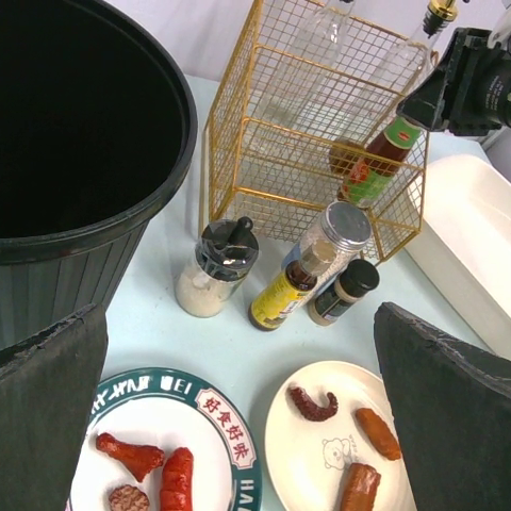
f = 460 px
In an image editor, if I drag the bottle located at (280, 298) horizontally until it overlaps the gripper, which direction, right or left, do I drag? -> left
Would shifting the bottle located at (280, 298) to the right, in the camera's view, reduce its clearance from the cap located at (359, 279)? -> yes
